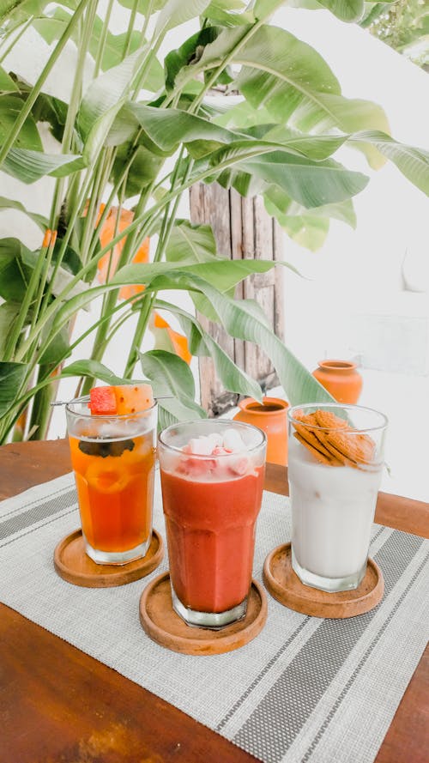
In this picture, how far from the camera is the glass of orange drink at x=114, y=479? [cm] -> 61.8 centimetres
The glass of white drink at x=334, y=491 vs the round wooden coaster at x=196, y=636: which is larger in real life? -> The glass of white drink
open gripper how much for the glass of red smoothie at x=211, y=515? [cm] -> 6.8 centimetres
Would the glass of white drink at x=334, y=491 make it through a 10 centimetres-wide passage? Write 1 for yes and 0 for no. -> 1
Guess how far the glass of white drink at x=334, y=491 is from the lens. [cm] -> 56.7 centimetres
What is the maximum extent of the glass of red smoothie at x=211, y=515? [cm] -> 15.4 centimetres
